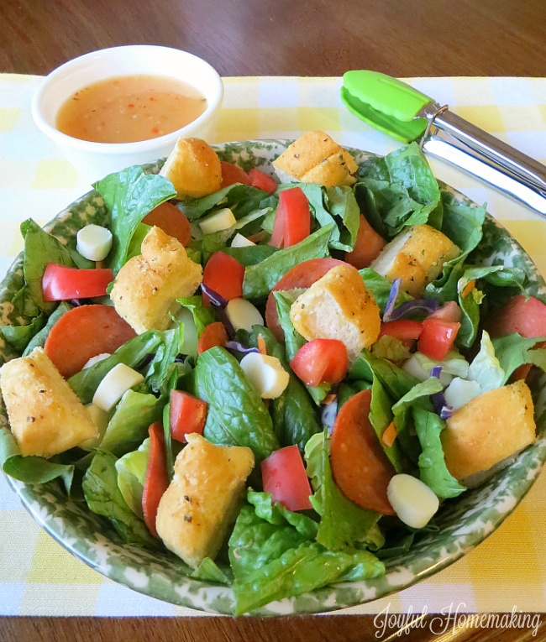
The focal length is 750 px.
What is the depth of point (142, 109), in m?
0.39
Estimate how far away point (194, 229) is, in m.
0.31
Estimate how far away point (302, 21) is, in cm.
51.7
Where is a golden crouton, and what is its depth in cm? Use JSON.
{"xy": [202, 498], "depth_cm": 22.4}
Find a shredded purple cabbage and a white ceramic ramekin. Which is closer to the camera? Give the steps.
Shredded purple cabbage: at (414, 308), depth ≈ 27.8 cm
White ceramic ramekin: at (124, 66), depth ≈ 41.3 cm
Comparison: 27.8 < 41.3
Answer: shredded purple cabbage
